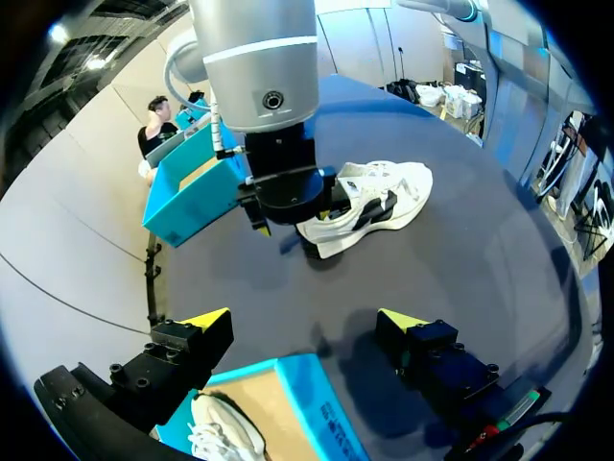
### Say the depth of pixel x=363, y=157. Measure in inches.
About 18.8 in from the camera.

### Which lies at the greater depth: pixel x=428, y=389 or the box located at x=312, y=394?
The box located at x=312, y=394 is more distant.

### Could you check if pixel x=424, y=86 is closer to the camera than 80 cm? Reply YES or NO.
NO

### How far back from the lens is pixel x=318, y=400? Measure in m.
I'd estimate 0.190 m.

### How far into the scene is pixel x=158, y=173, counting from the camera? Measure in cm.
Somewhere near 58.6 cm.

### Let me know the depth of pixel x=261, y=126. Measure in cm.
I'd say 14.0 cm.

